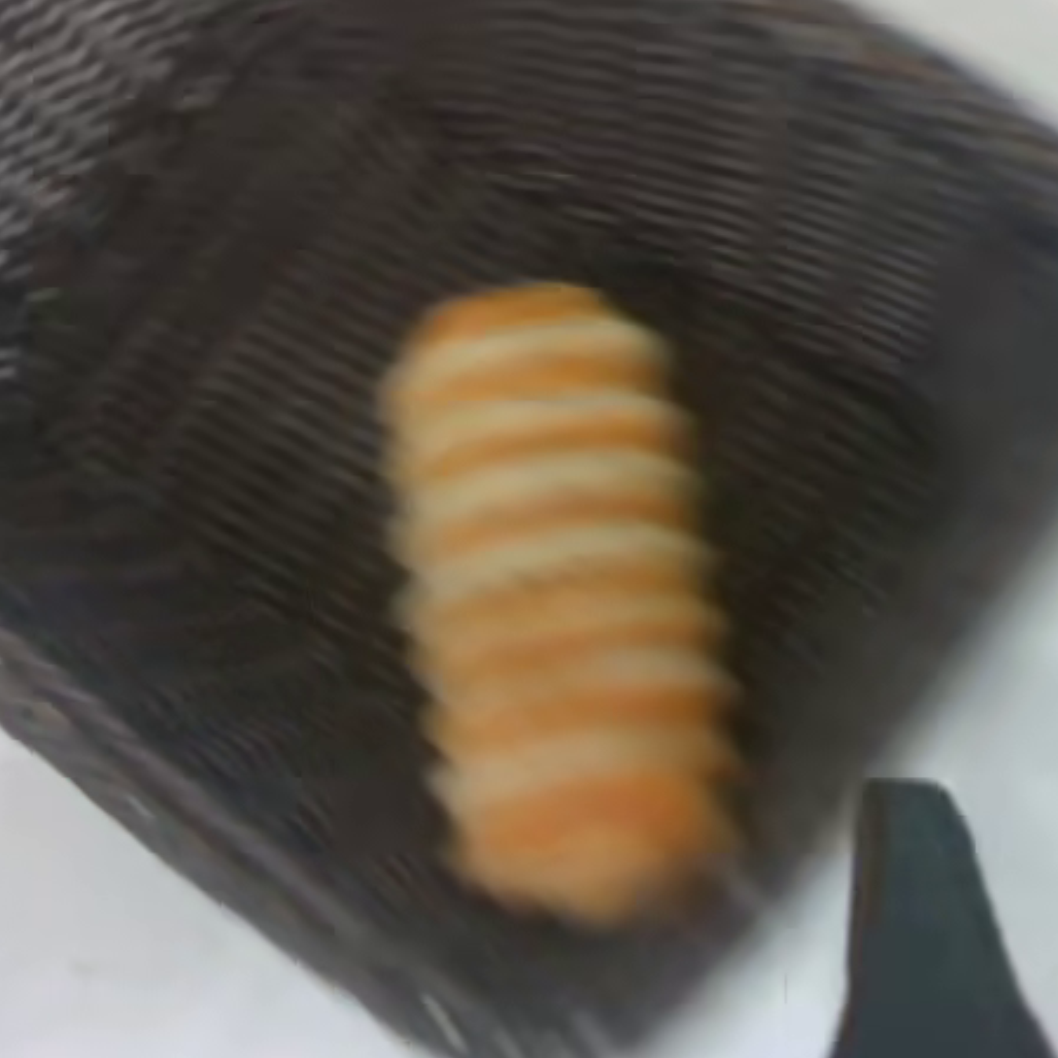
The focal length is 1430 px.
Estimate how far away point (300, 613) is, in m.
0.375
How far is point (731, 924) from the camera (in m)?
0.256
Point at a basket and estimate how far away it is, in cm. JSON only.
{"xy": [168, 232], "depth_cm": 39.8}
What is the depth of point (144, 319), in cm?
39.7
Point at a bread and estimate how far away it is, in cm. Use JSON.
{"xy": [554, 729], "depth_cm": 28.2}
